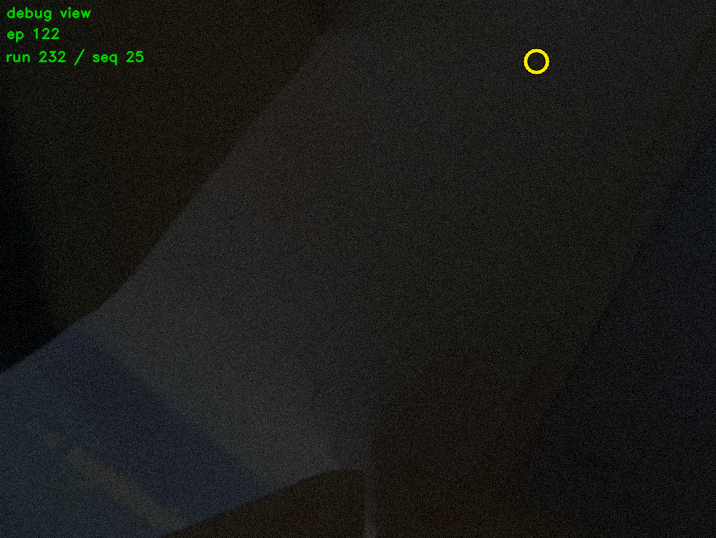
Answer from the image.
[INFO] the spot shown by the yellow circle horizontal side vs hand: right
